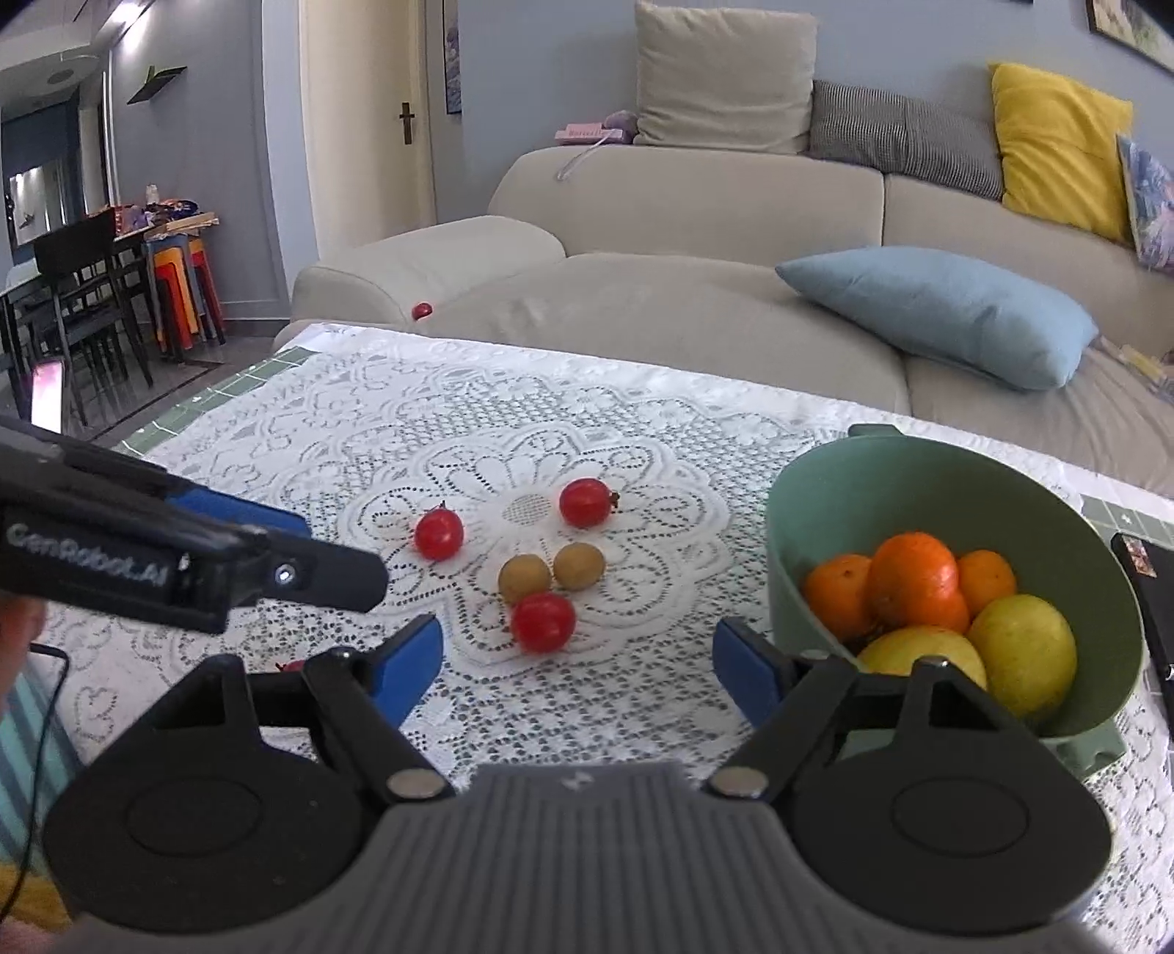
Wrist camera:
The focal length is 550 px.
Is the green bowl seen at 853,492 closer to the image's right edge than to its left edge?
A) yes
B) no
A
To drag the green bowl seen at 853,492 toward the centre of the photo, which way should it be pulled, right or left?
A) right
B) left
B
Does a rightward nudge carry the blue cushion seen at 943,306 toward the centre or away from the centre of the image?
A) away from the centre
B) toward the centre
A
